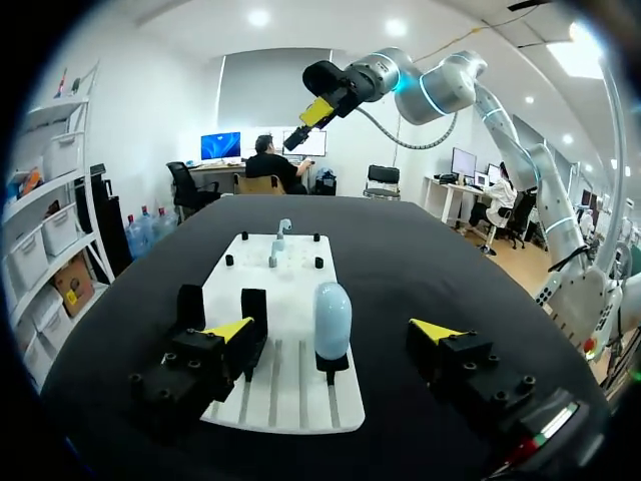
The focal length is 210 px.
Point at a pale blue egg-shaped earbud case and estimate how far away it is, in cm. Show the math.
Location: (333, 306)
Edges: (314, 321), (351, 321)
Apparent size = 351 − 314 = 37 px
Physical size ≈ 2.2 cm
Distance = focal length × physical size ÷ apparent size = 210 × 2.2 ÷ 37 = 12.5 cm
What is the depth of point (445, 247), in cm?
37.9
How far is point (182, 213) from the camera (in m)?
2.210
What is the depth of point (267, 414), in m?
0.100
